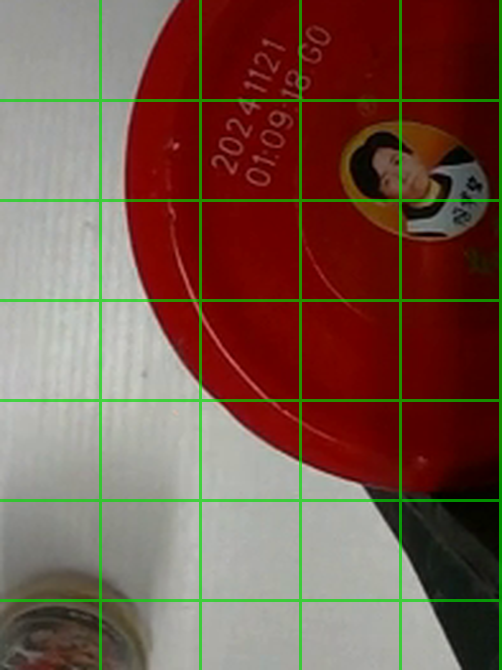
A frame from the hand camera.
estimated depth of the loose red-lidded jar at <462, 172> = 9.7 cm
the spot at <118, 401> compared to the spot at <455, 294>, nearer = the spot at <455, 294>
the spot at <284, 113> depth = 9.4 cm
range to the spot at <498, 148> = 9.7 cm
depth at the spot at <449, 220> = 9.8 cm
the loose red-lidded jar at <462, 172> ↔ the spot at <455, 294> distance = 1.2 cm
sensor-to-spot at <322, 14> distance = 9.3 cm
